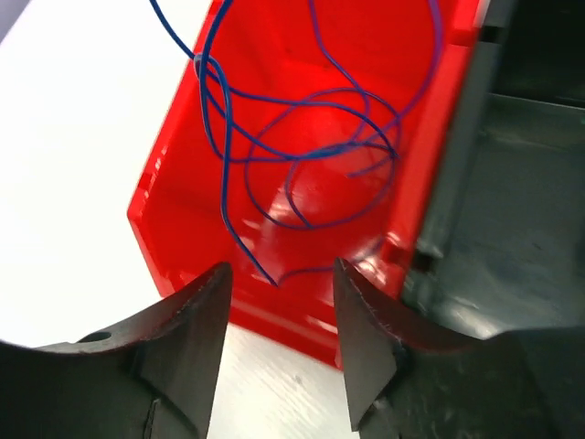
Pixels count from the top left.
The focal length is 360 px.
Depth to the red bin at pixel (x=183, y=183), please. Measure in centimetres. 17.0
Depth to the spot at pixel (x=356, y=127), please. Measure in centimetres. 22.0
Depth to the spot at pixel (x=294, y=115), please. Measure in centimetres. 23.2
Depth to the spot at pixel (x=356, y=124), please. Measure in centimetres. 22.0
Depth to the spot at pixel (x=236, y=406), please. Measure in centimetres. 21.0
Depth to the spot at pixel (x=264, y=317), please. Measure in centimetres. 17.2
